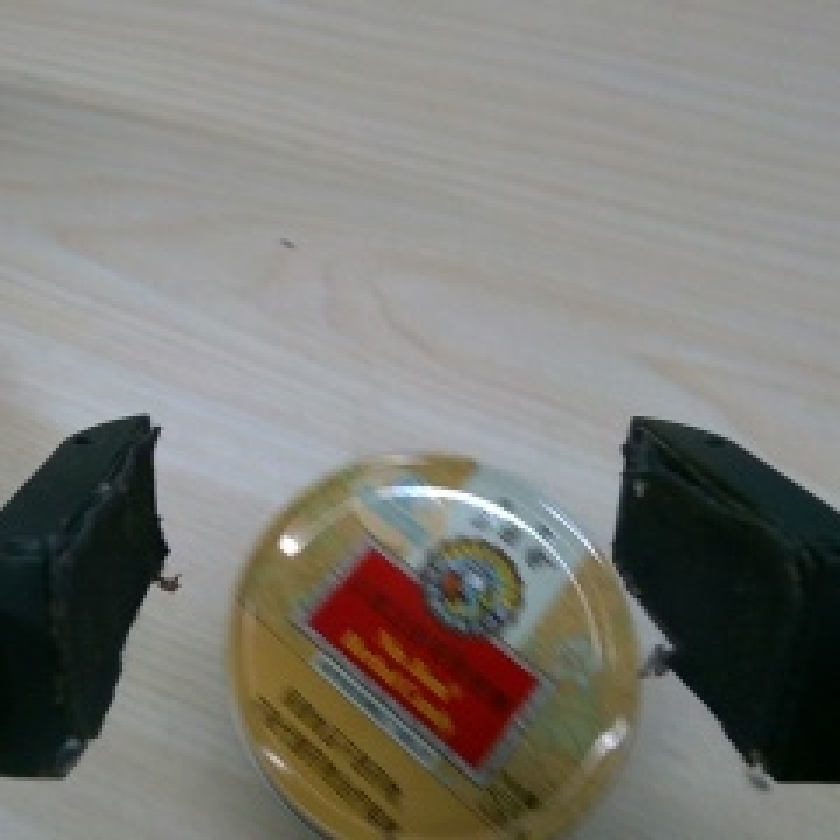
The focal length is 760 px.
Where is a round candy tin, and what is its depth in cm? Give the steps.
Pixel: (432, 638)
Opposite edges: (232, 647), (635, 647)
Size in pixels = 635 - 232 = 403 px
Actual size ≈ 6.7 cm
Distance from the camera = focal length · actual size / size in pixels = 760 · 6.7 / 403 = 12.6 cm
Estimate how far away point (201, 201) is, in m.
0.215
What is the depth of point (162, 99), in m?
0.239
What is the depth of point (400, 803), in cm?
11.5
